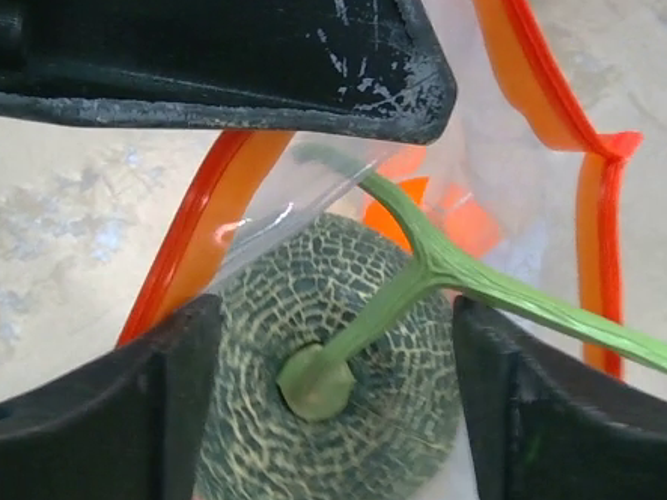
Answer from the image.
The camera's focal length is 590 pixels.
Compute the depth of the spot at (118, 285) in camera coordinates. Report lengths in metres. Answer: About 0.385 metres
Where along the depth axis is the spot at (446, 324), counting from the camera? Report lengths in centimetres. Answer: About 19.0 centimetres
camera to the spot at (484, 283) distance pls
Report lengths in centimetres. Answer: About 13.1 centimetres
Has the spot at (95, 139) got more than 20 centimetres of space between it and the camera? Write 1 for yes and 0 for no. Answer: 1
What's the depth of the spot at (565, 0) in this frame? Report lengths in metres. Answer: About 0.431 metres
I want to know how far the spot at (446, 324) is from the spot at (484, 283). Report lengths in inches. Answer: About 2.4 inches
